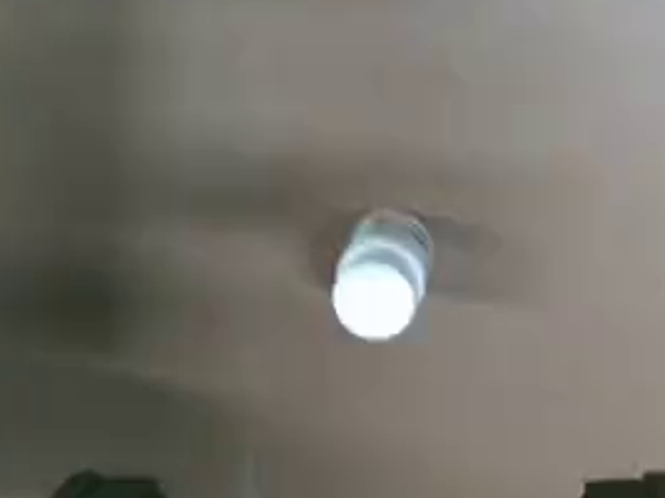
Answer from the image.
The camera is separated from the bottle at 379,280 by 34.5 centimeters.
Comparing point 6,476 and point 237,125, the smaller distance from the camera belongs to point 237,125.
In this image, the depth of point 220,295 is roughly 42.1 centimeters.
The actual distance between the bottle at 379,280 and point 412,332 is close to 7.4 centimeters.
The range from the camera to point 519,354 is 40.8 centimeters.
The estimated distance from point 479,260 to point 524,190 is 3.5 centimeters.
The range from the camera to point 479,260 is 39.6 centimeters.
